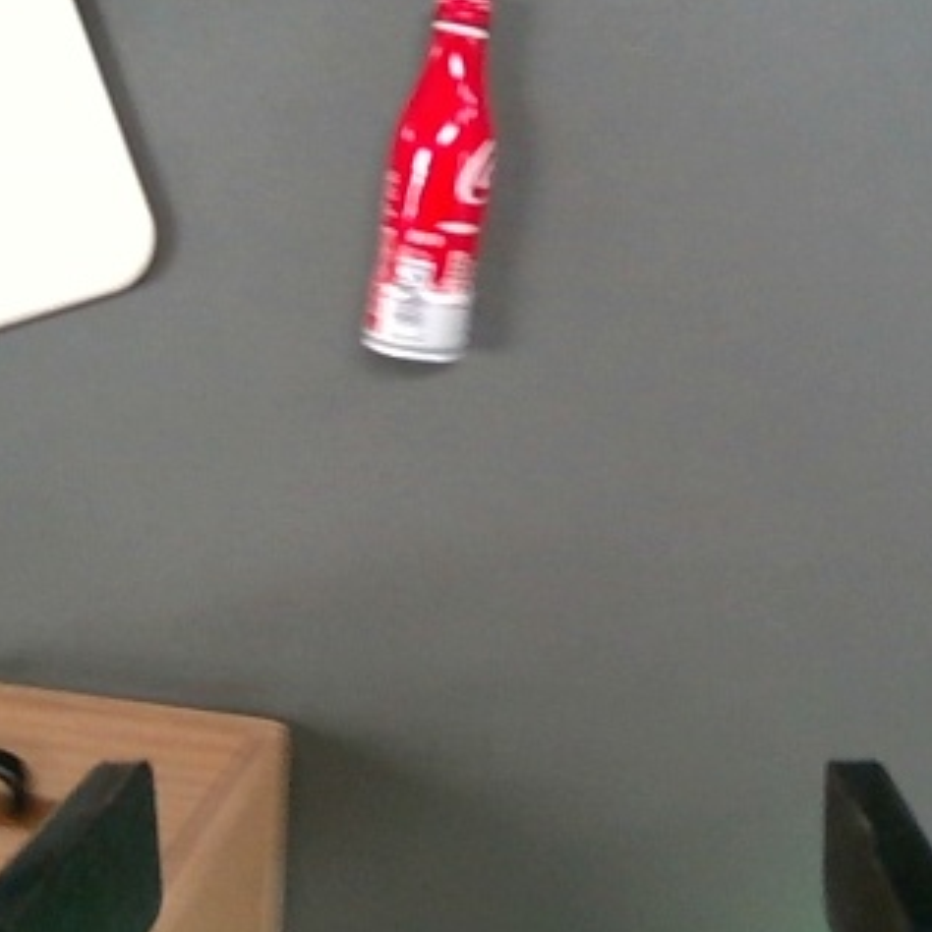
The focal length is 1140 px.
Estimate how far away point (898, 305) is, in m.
0.606
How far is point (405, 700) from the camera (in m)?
0.663
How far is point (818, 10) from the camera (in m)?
0.579
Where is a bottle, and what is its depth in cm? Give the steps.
Pixel: (435, 199)
Edges: (390, 166), (492, 182)
Apparent span = sqrt((492 - 390)**2 + (182 - 166)**2) = 103 px
True span ~ 5.2 cm
Distance from the camera = focal length * true span / apparent span = 1140 * 5.2 / 103 = 57.6 cm
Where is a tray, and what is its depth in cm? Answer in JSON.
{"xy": [1, 213], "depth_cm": 61.6}
